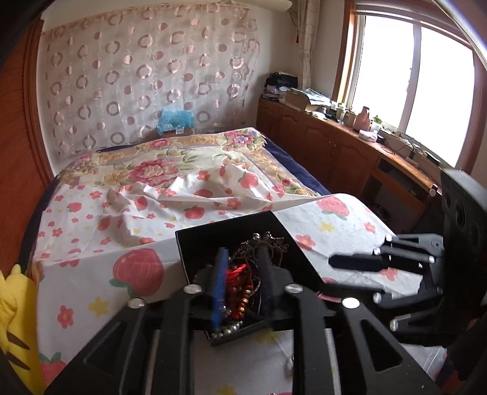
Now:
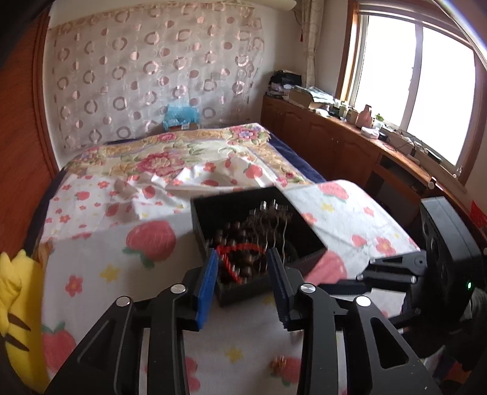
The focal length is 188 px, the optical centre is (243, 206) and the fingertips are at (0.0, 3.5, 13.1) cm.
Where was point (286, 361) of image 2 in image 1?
out of view
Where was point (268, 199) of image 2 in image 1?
[261, 231]
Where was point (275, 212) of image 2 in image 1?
[269, 242]
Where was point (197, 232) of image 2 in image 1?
[183, 267]
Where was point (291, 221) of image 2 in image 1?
[288, 251]
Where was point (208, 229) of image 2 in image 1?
[198, 257]
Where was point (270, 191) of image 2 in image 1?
[264, 215]
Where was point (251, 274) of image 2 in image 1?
[244, 312]
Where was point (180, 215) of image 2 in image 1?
[168, 240]
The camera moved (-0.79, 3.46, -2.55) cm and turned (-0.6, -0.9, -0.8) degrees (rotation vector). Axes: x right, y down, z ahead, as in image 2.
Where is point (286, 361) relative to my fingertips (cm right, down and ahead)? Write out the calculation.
Match in image 1: out of view, so can't triangulate
Depth by eye: about 14.1 cm
Right of the camera: about 4.5 cm
Down from the camera: about 16.1 cm
Offset = (right, down, depth) - fingertips = (4.5, 16.1, 14.1) - (0.0, 3.5, 13.1) = (4.5, 12.6, 1.0) cm
Between the fingers? no
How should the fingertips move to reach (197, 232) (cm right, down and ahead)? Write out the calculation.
Match in image 1: (183, 267)
Lens distortion: too large to triangulate
Depth by eye: about 21.3 cm
Right of the camera = (x - centre x) * depth / focal length = (197 - 243) * 21.3 / 188 = -5.2 cm
Down from the camera = (y - centre y) * depth / focal length = (232 - 206) * 21.3 / 188 = 2.9 cm
Offset = (right, down, depth) - fingertips = (-5.2, 2.9, 21.3) - (0.0, 3.5, 13.1) = (-5.2, -0.6, 8.2) cm
Between the fingers? no
